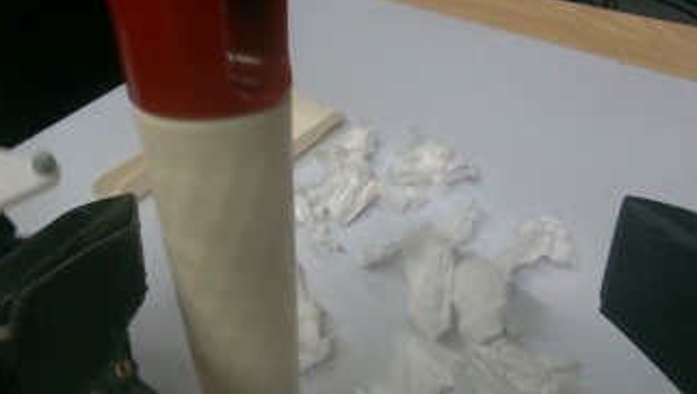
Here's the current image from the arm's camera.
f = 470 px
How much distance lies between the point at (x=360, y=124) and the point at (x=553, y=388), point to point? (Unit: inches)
8.5 in
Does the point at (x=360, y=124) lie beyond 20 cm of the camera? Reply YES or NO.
YES
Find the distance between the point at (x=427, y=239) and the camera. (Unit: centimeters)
27.3 cm
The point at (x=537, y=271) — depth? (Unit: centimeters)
26.1 cm
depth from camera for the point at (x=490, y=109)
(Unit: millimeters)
355 mm
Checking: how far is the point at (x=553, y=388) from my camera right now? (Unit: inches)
8.5 in
